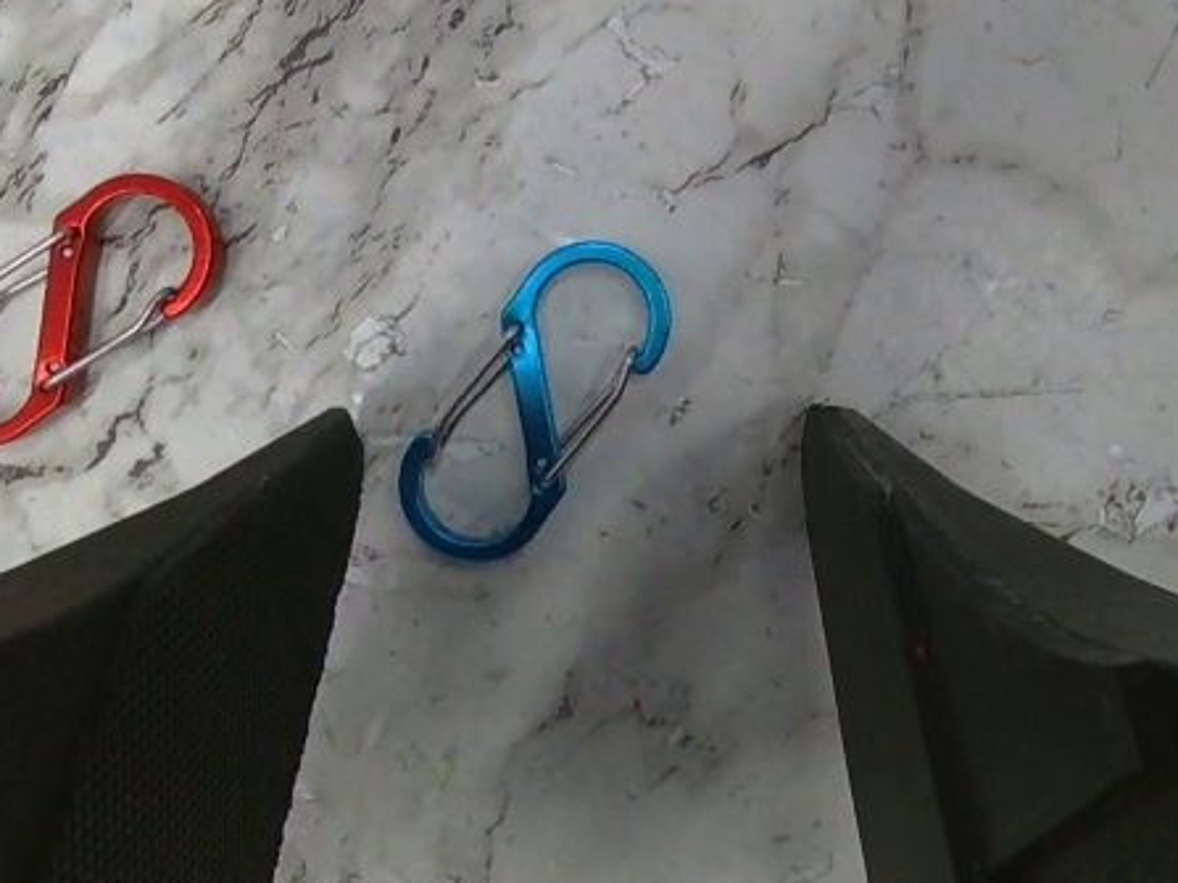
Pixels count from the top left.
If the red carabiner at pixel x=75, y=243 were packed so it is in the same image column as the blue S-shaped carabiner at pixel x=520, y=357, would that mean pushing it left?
No
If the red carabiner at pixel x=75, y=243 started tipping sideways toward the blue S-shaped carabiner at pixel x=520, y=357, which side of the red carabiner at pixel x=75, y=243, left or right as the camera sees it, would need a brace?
Right
